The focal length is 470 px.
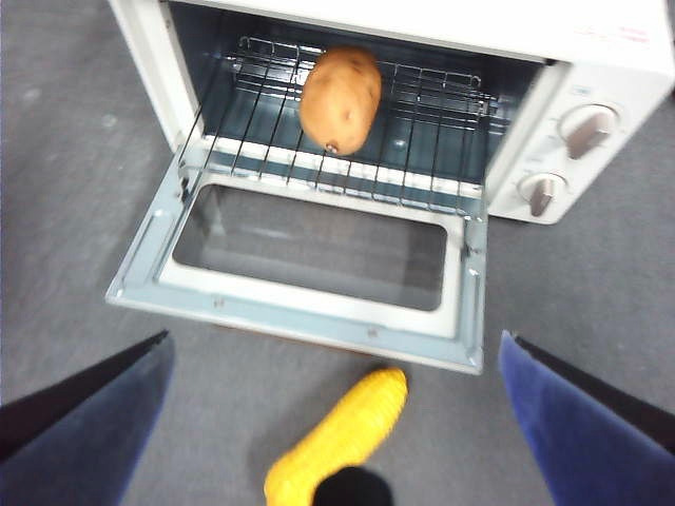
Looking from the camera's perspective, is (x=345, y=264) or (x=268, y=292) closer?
(x=268, y=292)

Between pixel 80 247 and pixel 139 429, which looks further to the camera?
pixel 80 247

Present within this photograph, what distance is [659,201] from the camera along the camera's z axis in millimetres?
496

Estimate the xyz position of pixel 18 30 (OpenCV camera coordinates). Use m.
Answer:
(-0.384, -0.260, 0.554)

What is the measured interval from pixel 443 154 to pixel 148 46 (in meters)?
0.27

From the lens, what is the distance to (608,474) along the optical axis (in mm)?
55

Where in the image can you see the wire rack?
(422, 127)

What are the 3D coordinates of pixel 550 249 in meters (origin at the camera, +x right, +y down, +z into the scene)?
(0.196, -0.002, 0.460)

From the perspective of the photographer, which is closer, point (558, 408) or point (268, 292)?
point (558, 408)

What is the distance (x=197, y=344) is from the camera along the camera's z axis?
1.307ft

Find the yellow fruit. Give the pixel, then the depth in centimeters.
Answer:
(343, 436), 32.9 centimeters

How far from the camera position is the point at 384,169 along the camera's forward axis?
1.411ft

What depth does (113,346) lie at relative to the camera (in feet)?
1.29

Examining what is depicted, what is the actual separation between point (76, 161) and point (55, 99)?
92 millimetres

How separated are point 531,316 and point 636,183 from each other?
0.21m

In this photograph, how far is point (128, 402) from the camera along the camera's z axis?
8.2cm

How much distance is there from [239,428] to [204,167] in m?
0.36

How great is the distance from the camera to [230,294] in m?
0.38

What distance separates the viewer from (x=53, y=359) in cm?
38.3
